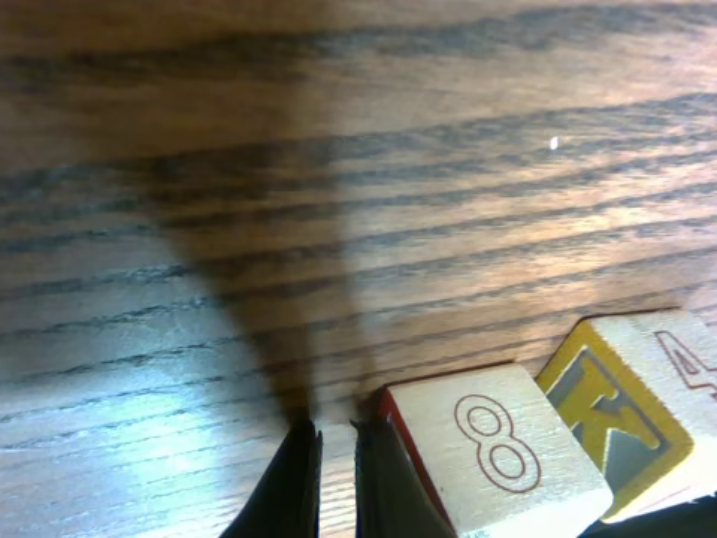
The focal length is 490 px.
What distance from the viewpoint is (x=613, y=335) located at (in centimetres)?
9.8

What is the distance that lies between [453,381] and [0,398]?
0.247ft

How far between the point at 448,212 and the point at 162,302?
0.041m

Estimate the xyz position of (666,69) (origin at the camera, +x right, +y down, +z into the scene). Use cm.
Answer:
(4.0, -2.6, 6.5)

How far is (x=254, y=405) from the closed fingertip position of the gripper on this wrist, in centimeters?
1.8

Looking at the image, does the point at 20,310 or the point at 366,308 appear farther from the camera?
the point at 366,308

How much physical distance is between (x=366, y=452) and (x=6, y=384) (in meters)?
0.055

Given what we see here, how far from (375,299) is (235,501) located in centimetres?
6.4

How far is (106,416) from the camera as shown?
0.074 metres

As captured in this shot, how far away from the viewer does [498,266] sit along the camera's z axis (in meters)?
0.081

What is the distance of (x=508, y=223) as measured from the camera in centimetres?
7.5

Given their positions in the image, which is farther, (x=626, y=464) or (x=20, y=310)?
(x=626, y=464)

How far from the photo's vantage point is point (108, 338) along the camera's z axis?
0.208 ft

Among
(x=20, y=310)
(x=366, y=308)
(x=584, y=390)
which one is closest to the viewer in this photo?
(x=20, y=310)

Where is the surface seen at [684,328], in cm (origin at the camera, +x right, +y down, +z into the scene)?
(6.8, 1.2, 10.5)

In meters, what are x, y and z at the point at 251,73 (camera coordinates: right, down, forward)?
(-0.011, -0.019, 0.047)

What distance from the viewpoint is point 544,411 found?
0.092m

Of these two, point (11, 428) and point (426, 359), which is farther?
point (426, 359)

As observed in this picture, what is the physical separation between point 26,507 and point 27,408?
3.0 cm

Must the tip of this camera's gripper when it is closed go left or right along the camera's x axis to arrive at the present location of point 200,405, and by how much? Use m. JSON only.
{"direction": "left", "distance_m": 0.020}

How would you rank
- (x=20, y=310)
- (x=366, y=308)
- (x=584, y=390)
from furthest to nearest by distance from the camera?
1. (x=584, y=390)
2. (x=366, y=308)
3. (x=20, y=310)

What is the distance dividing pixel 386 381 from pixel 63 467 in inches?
2.29

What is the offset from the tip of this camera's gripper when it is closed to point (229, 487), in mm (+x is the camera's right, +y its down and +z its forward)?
(-21, 13, 6)

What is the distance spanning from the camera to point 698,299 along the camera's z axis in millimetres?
113

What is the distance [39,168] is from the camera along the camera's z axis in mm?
46

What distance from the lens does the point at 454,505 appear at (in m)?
0.075
